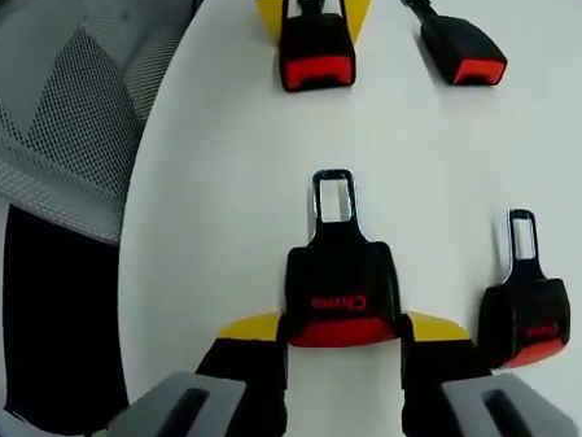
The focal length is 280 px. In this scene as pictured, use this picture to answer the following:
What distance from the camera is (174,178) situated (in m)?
0.169

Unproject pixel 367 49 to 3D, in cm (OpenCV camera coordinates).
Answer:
(5.8, -13.7, 18.6)

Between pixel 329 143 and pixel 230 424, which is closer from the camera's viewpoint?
pixel 230 424

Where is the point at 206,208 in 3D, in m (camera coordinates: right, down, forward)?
(-0.050, -0.006, 0.159)

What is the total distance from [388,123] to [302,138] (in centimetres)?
5.6

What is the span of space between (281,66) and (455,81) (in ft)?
0.414

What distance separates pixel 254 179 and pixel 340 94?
84 millimetres

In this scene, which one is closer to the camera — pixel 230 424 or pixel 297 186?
pixel 230 424

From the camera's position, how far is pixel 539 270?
104mm

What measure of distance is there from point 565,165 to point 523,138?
1.92 inches

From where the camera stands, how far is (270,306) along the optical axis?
13.6 centimetres

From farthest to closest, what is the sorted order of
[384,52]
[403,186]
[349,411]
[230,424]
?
[384,52], [403,186], [349,411], [230,424]

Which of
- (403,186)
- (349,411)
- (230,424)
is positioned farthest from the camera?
(403,186)

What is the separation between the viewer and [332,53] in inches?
5.85

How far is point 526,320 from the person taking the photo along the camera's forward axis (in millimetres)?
88

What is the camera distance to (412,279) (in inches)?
5.09

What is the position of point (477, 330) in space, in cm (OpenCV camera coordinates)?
(9.7, 6.3, 11.4)

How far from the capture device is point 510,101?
15.5 cm

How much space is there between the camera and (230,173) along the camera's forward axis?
6.45 inches

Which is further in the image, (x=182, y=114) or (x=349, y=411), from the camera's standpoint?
(x=182, y=114)

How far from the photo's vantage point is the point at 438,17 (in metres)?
0.159

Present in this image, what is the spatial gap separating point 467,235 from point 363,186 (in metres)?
0.067

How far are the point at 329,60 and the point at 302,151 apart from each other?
0.062 meters
